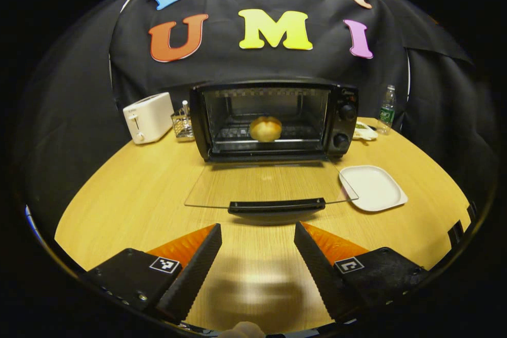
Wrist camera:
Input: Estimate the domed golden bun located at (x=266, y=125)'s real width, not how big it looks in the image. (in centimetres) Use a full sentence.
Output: The width across the domed golden bun located at (x=266, y=125) works out to 7 centimetres.
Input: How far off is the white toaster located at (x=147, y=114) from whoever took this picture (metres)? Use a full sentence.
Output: Measured from the camera, the white toaster located at (x=147, y=114) is 0.41 metres away.
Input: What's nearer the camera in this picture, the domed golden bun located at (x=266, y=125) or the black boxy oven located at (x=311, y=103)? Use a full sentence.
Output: Looking at the domed golden bun located at (x=266, y=125) and the black boxy oven located at (x=311, y=103), the camera sits closer to the domed golden bun.
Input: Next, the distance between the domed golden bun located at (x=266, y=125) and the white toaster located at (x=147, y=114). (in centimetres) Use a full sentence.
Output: Between the domed golden bun located at (x=266, y=125) and the white toaster located at (x=147, y=114), the distance is 39 centimetres.
